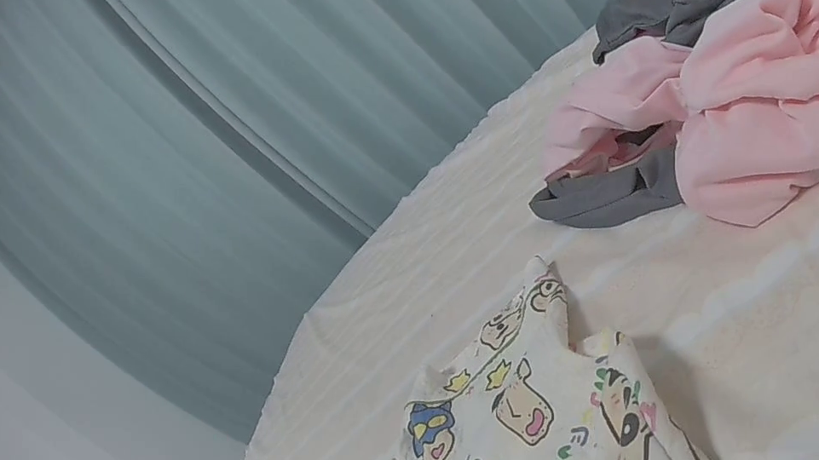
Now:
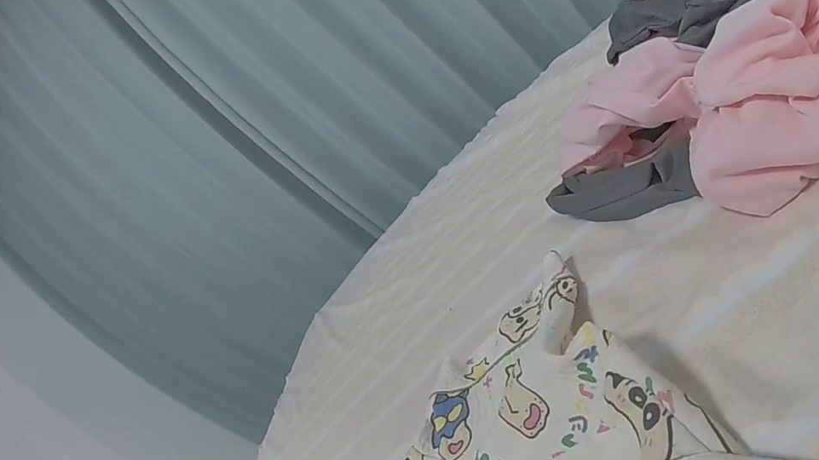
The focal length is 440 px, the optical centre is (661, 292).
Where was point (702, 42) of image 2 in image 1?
[690, 41]
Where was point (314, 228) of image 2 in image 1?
[304, 227]
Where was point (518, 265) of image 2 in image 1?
[500, 271]
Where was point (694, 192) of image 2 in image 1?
[679, 200]
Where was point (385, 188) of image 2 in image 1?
[380, 190]
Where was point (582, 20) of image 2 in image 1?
[578, 21]
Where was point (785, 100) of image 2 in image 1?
[775, 103]
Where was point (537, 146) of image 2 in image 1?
[525, 148]
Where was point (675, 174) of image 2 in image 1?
[660, 180]
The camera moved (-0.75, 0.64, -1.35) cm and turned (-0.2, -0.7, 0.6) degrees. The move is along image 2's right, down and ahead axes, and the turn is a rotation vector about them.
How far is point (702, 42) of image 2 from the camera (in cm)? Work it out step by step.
Same point in image 1: (690, 41)
Lens distortion: too large to triangulate
Depth ≈ 25.8 cm
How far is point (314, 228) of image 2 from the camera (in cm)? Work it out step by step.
Same point in image 1: (304, 227)
Lens distortion: too large to triangulate
Depth ≈ 131.2 cm
